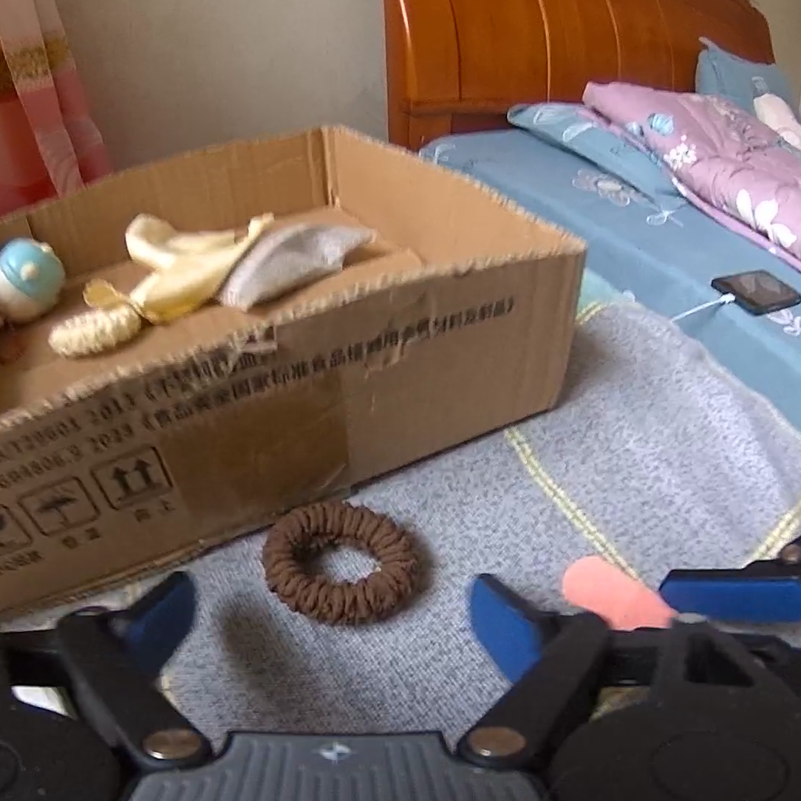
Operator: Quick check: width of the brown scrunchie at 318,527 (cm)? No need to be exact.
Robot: 5 cm
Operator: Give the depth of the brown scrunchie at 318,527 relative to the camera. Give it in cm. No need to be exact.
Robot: 18 cm
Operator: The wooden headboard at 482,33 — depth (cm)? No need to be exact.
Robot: 85 cm
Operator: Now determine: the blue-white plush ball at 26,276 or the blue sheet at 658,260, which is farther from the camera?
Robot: the blue sheet
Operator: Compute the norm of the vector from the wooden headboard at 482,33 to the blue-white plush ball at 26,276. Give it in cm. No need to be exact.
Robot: 106 cm
